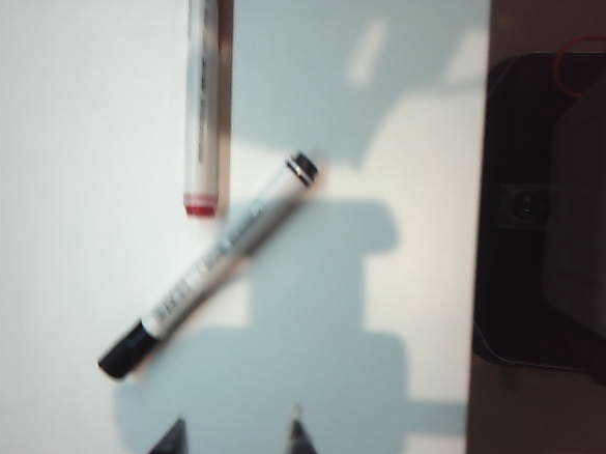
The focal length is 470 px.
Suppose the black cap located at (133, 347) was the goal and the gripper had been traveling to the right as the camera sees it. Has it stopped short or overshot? overshot
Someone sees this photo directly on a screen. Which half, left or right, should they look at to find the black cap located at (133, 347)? left
